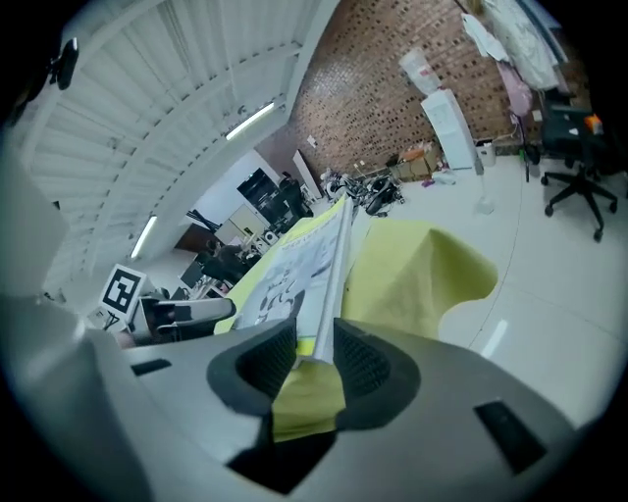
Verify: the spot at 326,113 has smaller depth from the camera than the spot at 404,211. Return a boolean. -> False
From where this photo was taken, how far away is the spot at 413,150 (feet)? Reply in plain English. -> 4.8 feet.
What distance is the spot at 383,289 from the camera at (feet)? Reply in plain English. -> It's 0.5 feet away.
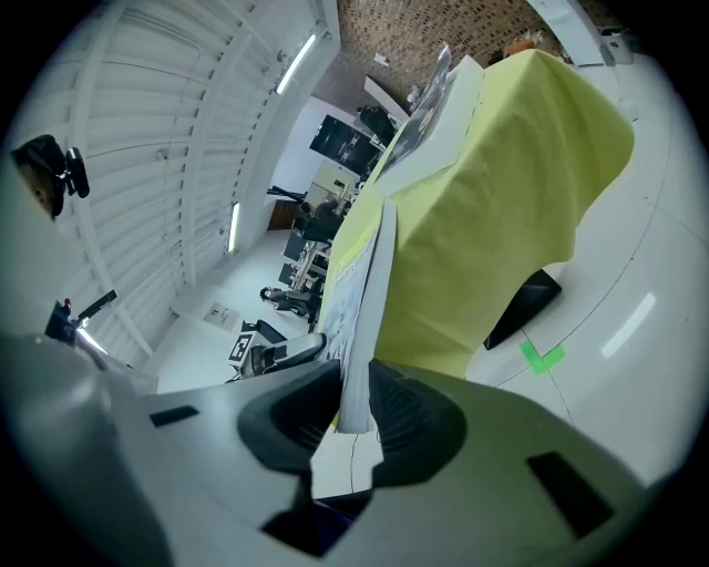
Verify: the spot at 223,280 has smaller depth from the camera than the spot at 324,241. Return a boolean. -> False
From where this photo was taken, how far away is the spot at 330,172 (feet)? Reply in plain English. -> 17.1 feet.
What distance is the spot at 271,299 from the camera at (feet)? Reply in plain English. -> It's 8.0 feet away.
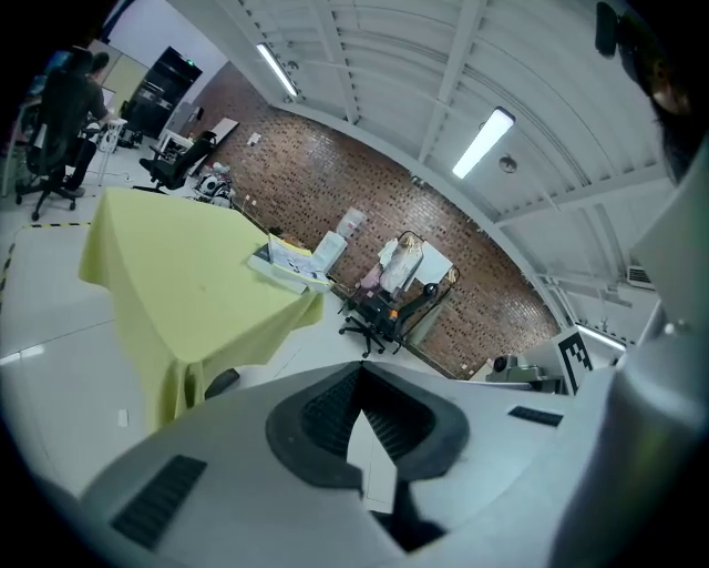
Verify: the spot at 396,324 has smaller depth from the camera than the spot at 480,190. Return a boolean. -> True
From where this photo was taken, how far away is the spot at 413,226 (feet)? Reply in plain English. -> 8.5 feet.
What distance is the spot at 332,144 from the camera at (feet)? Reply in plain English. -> It's 8.5 feet away.
